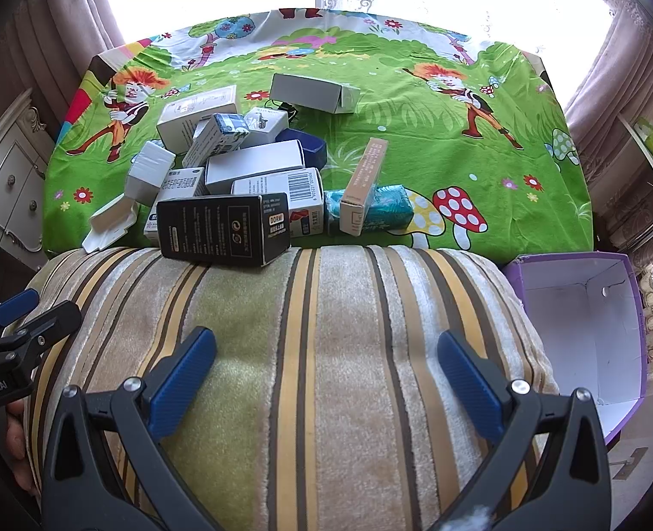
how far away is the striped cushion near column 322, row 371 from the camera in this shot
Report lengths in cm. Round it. About 10 cm.
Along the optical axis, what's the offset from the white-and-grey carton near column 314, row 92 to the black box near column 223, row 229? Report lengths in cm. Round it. About -10 cm.
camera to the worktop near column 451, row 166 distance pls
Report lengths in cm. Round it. About 26 cm.
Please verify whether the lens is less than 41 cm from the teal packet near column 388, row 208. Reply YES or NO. YES.
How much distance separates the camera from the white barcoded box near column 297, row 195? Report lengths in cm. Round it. About 19 cm.
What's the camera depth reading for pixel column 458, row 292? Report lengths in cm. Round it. About 13 cm.
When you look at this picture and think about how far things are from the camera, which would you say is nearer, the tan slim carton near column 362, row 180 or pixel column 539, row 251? The tan slim carton near column 362, row 180.
